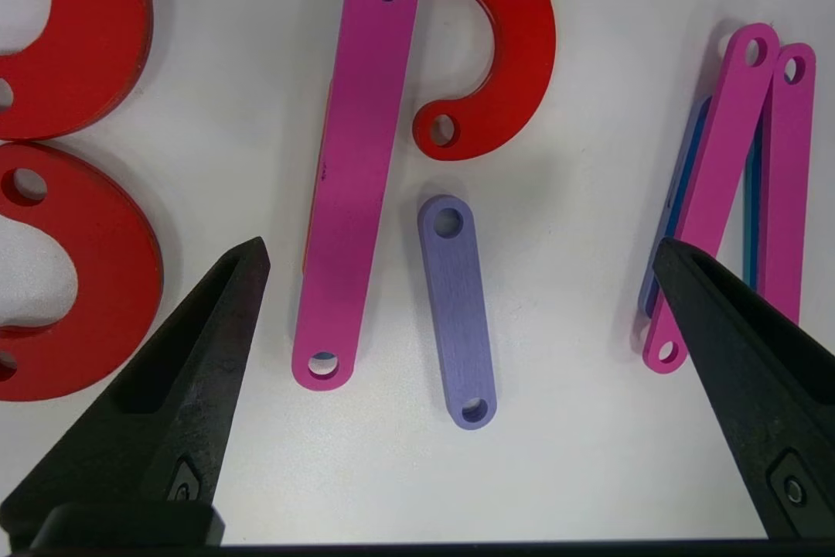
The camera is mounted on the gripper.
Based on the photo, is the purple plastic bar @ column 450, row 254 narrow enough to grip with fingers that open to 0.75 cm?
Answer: no
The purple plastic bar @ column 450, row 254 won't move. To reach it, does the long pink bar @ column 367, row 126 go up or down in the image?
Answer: down
